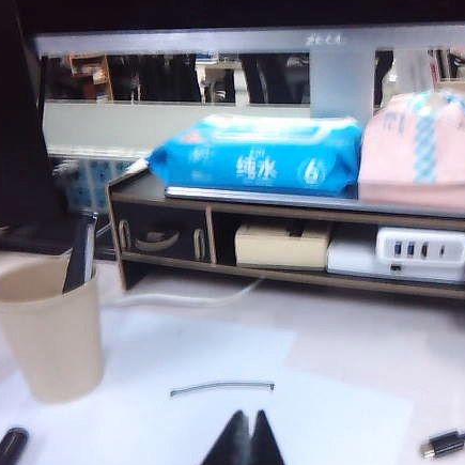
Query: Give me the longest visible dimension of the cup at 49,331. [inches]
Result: Around 4.3 in, longest side.
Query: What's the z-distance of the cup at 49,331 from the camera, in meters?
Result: The camera is 0.336 m from the cup at 49,331.
